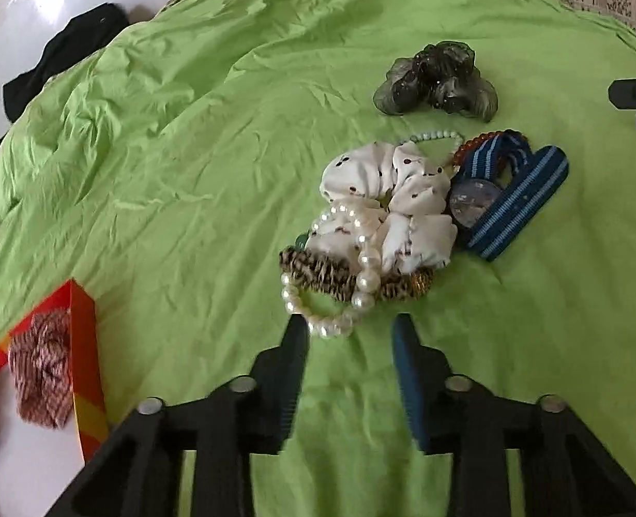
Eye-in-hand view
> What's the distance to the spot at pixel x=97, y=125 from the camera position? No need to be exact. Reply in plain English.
The z-distance from the camera to the spot at pixel x=97, y=125 is 15 inches.
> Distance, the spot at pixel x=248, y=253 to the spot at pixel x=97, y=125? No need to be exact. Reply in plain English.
The spot at pixel x=97, y=125 lies at a distance from the spot at pixel x=248, y=253 of about 16 inches.
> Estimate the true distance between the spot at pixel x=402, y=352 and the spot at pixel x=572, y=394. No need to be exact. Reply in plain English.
The distance separating the spot at pixel x=402, y=352 and the spot at pixel x=572, y=394 is roughly 3 inches.
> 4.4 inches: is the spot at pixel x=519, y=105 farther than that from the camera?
yes
